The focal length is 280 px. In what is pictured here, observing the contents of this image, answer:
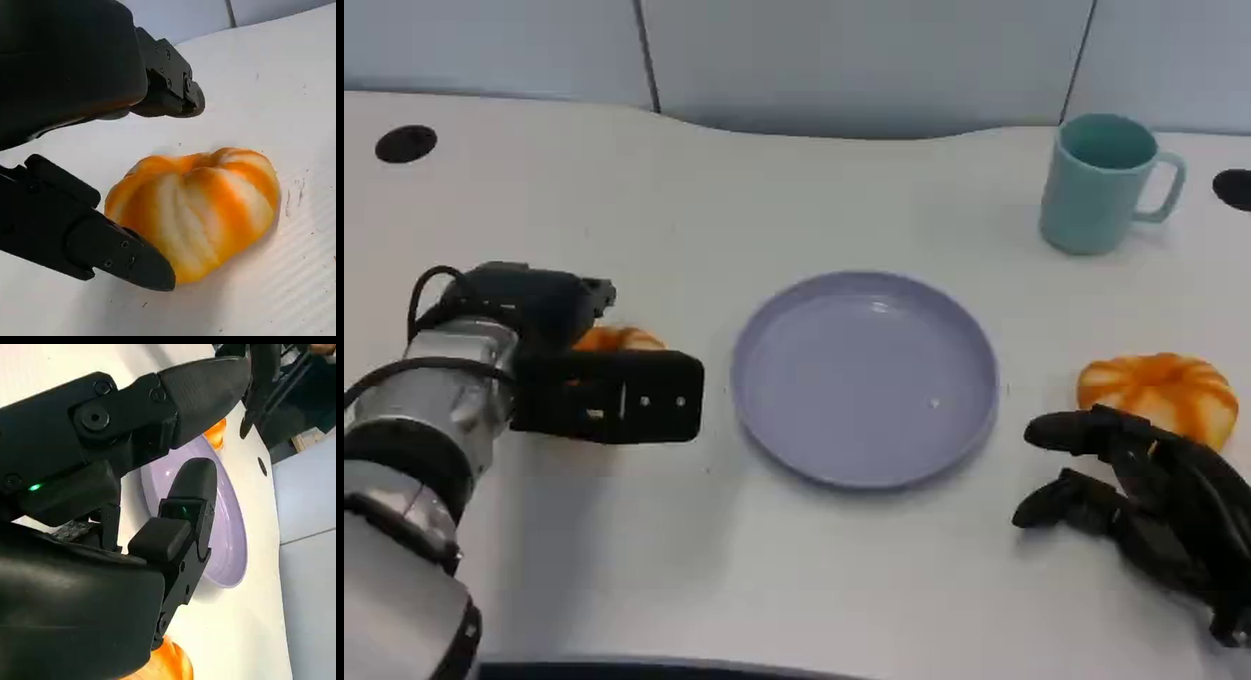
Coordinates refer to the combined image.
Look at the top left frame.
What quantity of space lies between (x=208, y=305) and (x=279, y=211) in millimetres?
72

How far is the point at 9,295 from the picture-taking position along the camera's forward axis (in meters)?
0.207

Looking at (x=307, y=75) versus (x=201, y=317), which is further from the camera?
(x=307, y=75)

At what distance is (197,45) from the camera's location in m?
0.424

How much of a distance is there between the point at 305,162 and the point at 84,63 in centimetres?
17.2

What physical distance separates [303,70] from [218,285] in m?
0.226

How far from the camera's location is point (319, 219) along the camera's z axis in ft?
0.525

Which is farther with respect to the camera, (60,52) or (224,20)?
(224,20)

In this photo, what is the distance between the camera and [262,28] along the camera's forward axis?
379 millimetres

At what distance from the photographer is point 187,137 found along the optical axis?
269mm

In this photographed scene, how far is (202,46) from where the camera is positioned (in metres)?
0.412

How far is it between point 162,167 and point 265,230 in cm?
7.4

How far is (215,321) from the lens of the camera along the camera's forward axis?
14.0cm

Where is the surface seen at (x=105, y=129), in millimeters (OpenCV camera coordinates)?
(-79, -50, 349)

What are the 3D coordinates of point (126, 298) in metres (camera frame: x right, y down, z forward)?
(-0.026, 0.081, 0.169)

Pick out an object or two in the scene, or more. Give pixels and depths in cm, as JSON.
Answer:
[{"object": "bun", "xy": [198, 211], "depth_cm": 14.3}]

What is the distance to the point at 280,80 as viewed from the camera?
10.91 inches

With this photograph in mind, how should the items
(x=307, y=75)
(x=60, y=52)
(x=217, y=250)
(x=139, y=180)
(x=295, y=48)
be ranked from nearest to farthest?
1. (x=60, y=52)
2. (x=217, y=250)
3. (x=139, y=180)
4. (x=307, y=75)
5. (x=295, y=48)
